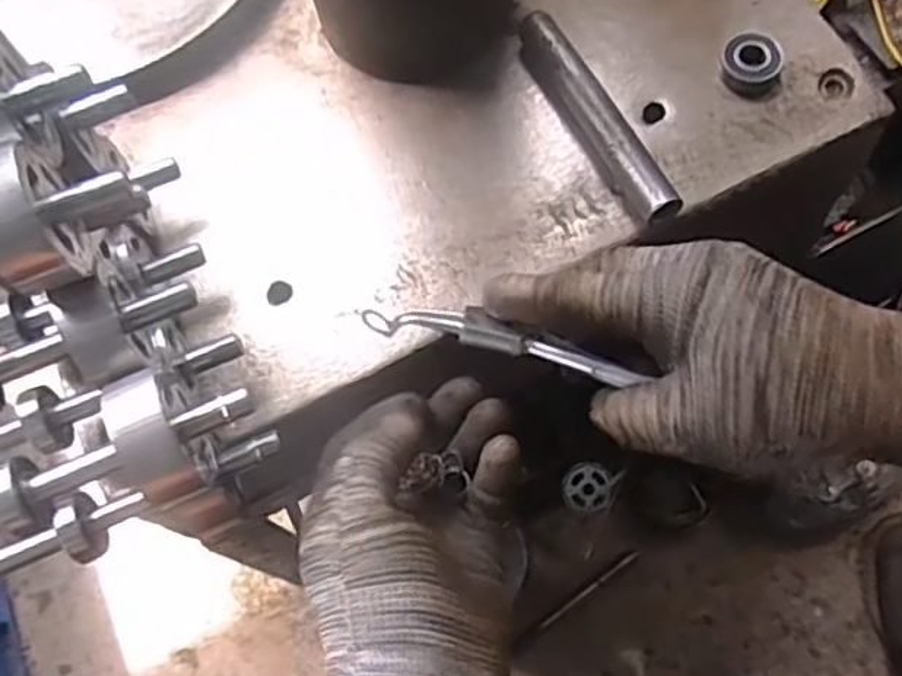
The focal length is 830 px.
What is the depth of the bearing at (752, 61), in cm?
46.4
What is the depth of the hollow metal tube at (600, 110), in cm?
45.2
